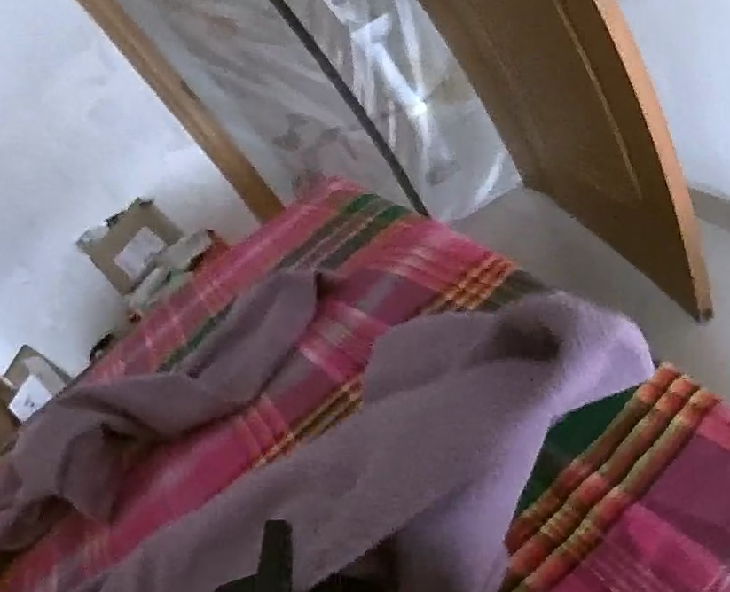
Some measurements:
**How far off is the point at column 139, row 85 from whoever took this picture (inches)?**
about 51.6 in

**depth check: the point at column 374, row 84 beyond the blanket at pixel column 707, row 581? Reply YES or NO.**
YES

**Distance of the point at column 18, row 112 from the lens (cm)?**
about 123.1 cm

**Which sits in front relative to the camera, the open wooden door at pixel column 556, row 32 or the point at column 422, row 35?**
the open wooden door at pixel column 556, row 32

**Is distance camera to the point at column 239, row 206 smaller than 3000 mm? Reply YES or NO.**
YES

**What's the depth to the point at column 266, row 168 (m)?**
about 1.754 m

